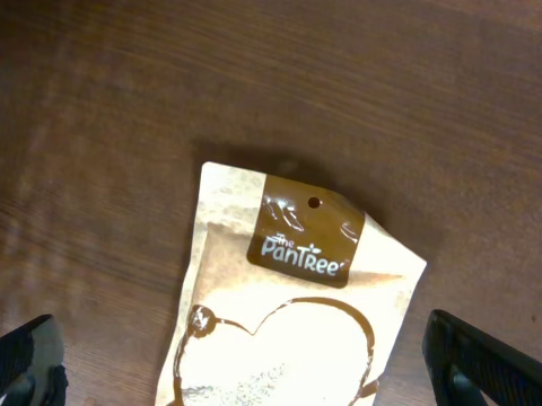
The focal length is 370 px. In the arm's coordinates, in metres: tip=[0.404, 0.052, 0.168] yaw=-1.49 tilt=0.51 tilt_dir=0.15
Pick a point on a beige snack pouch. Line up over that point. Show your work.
Beige snack pouch: at (295, 305)
Spot straight below the gripper: (251, 264)
Offset right in the picture ≈ 0.030 m
Offset up in the picture ≈ -0.027 m
Picture right, in the arm's axes = (cos(yaw), sin(yaw)) = (cos(-1.49), sin(-1.49)) = (0.081, -0.997)
Picture up, in the arm's axes = (-sin(yaw), cos(yaw)) = (0.997, 0.081)
Move = offset right × picture right + offset up × picture up = 0.030 × (0.081, -0.997) + (-0.027) × (0.997, 0.081) = (-0.024, -0.032) m
Goal = tip + move = (0.404, 0.052) + (-0.024, -0.032) = (0.380, 0.020) m
Distance to move = √((-0.024)² + (-0.032)²) = 0.040 m
Lined up before moving (within 0.02 m)? 0.040 ≥ 0.02, so no
